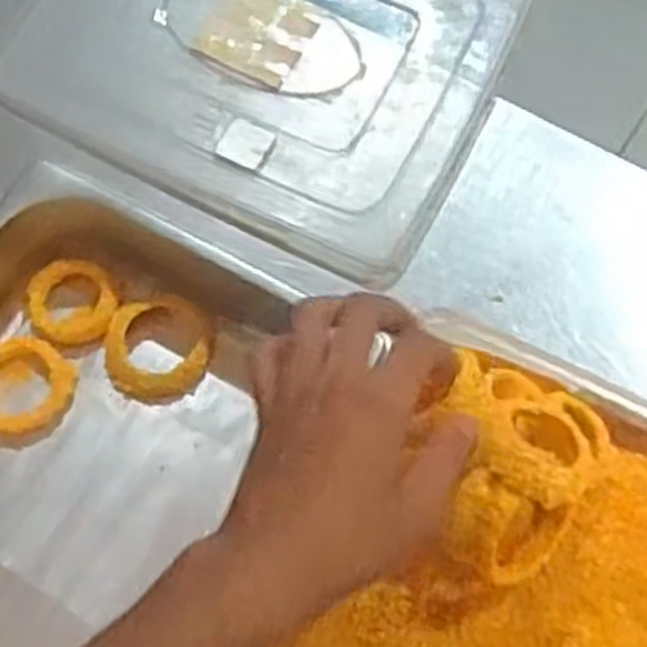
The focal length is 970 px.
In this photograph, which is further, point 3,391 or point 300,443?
point 3,391

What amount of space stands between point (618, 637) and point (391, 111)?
0.37m

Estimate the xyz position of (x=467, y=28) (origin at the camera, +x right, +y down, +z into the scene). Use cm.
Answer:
(11.0, -22.4, 71.7)

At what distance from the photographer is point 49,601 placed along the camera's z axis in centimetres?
61.4

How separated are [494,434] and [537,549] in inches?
2.77

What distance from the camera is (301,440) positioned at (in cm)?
44.1

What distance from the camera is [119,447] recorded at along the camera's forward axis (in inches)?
25.11

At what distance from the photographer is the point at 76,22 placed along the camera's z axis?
0.74 metres

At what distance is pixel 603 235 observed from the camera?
0.67 metres

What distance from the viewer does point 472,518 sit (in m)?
0.52

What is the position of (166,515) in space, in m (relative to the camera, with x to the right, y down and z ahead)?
(-0.097, 0.116, 0.626)

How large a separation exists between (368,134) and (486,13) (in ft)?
0.44

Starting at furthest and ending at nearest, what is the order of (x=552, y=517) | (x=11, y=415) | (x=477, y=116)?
(x=477, y=116), (x=11, y=415), (x=552, y=517)

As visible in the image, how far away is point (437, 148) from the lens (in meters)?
0.70

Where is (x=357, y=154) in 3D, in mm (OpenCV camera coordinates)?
(25, -123, 696)

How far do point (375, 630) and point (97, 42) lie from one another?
1.526ft

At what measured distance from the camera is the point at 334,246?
67.0 centimetres

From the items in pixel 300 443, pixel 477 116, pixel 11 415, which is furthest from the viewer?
pixel 477 116

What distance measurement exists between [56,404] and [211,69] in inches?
10.74

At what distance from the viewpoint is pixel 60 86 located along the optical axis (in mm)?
717

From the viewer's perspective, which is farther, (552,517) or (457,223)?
(457,223)

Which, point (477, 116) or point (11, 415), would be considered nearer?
point (11, 415)

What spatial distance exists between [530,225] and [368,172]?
11.9 cm
